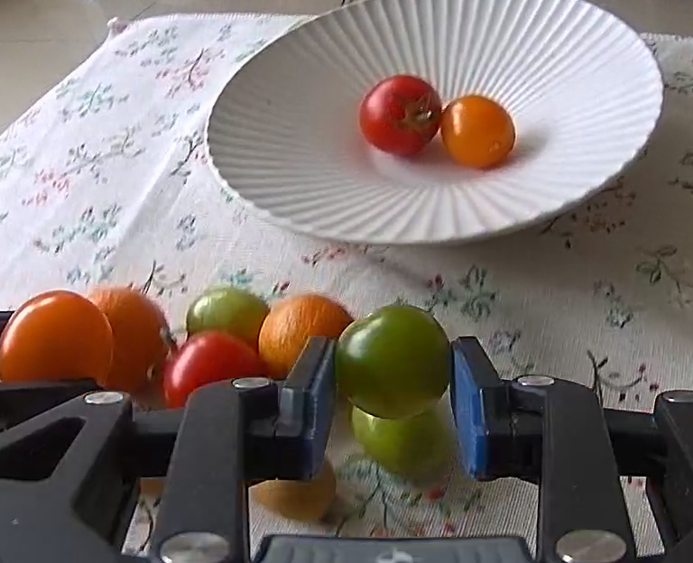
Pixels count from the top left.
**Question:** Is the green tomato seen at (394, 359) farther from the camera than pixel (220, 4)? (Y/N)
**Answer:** N

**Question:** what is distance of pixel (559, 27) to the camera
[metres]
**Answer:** It's 0.312 m away.

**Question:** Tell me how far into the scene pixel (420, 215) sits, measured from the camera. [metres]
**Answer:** I'd say 0.253 m.

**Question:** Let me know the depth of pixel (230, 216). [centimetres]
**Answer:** Estimated at 31.2 cm.

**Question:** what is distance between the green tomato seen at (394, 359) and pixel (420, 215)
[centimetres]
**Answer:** approx 12.3 cm

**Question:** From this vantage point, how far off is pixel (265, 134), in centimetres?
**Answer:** The camera is 30.5 cm from pixel (265, 134).

